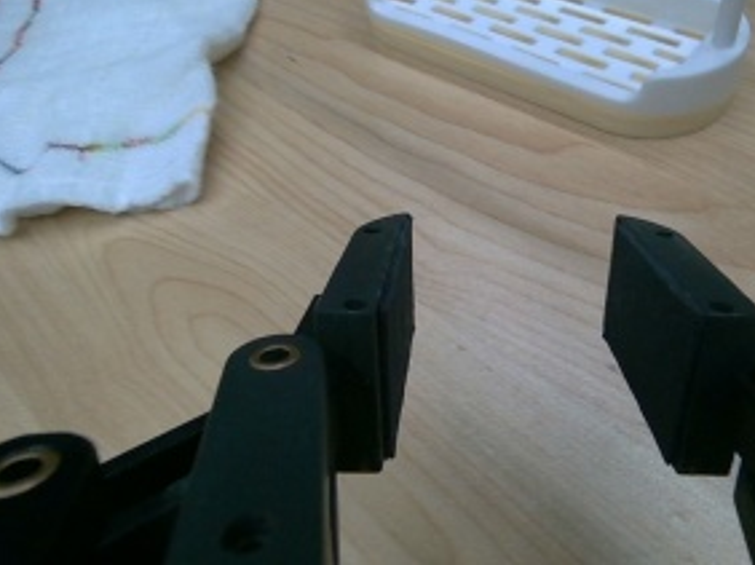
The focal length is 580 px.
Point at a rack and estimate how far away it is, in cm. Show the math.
Position in the image: (555, 25)
Opposite edges: (386, 30), (750, 30)
Apparent size = 750 - 386 = 364 px
Physical size ≈ 14.2 cm
Distance = focal length × physical size / apparent size = 580 × 14.2 / 364 = 22.6 cm
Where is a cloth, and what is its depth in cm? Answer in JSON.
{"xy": [70, 70], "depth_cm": 24.8}
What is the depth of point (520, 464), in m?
0.138
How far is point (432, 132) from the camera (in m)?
0.219
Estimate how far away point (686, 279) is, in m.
0.079
